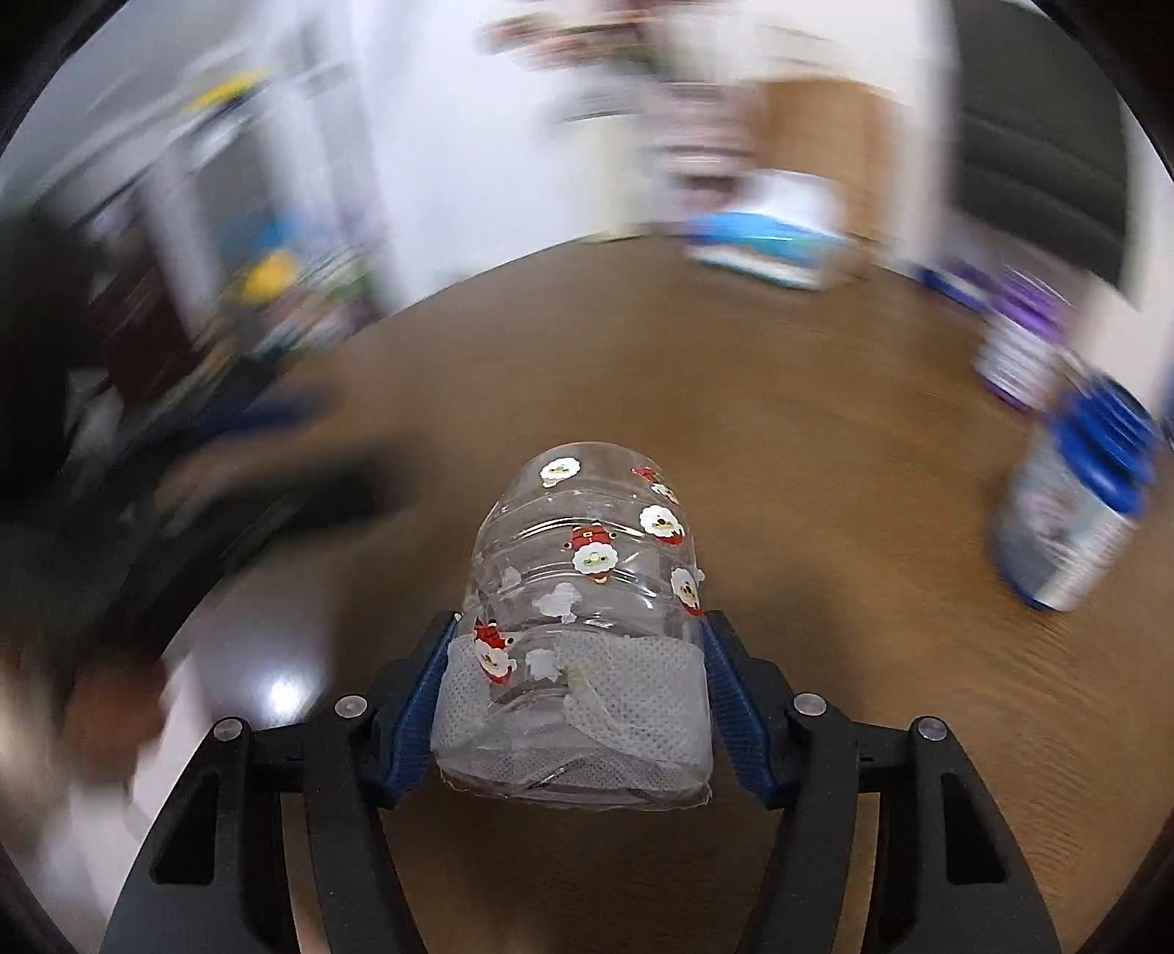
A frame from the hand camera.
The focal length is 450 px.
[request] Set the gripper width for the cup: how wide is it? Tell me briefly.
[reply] 5.4 cm, roughly.
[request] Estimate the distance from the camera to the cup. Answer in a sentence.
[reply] I'd estimate 9.4 cm.
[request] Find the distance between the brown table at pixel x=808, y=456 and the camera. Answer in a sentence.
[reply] I'd estimate 20.1 cm.
